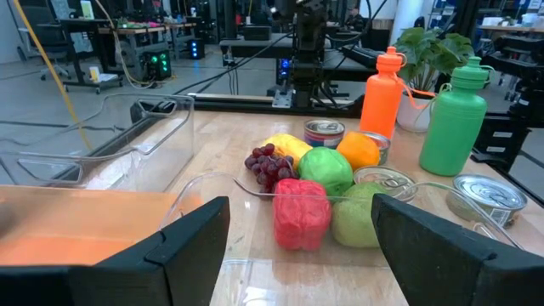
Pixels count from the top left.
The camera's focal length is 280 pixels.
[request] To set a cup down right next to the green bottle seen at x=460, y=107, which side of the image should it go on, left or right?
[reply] Right
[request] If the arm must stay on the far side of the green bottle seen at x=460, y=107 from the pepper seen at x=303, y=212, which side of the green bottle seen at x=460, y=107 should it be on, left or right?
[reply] Right
